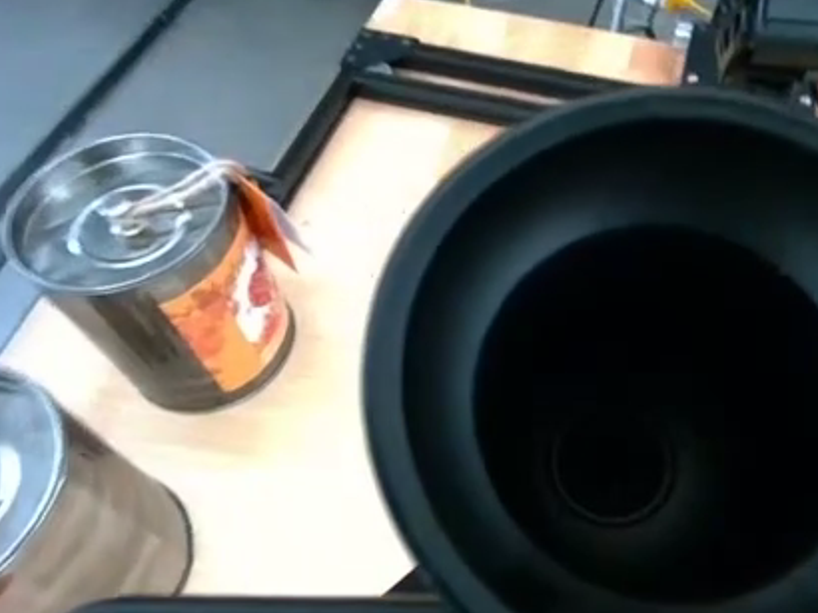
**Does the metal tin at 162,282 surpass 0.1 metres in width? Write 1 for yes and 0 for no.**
0

